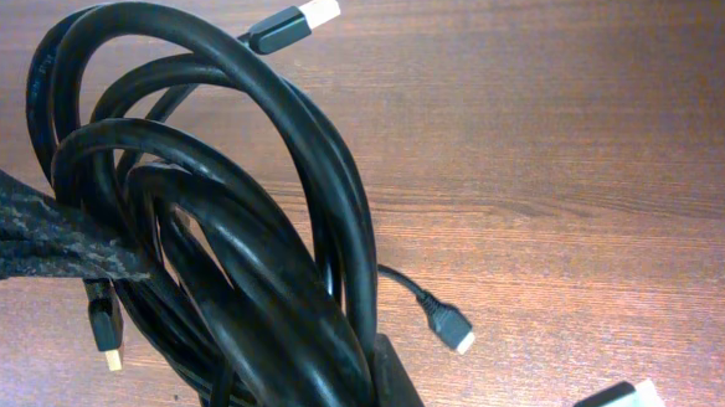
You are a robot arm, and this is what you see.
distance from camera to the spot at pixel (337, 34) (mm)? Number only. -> 570
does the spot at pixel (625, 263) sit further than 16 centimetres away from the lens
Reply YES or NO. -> YES.
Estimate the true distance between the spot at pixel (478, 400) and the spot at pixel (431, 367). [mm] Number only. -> 46
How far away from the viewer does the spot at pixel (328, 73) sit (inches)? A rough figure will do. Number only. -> 21
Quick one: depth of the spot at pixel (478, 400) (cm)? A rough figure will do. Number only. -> 35
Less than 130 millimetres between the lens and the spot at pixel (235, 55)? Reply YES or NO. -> YES.
